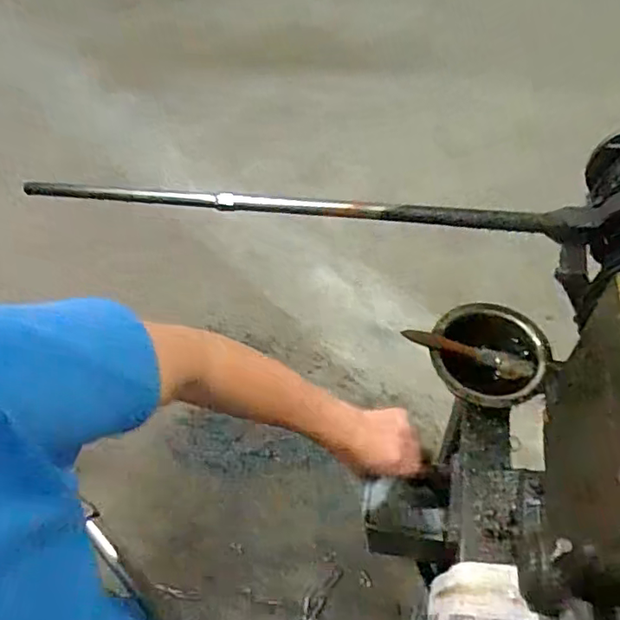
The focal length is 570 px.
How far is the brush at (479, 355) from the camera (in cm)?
65.3
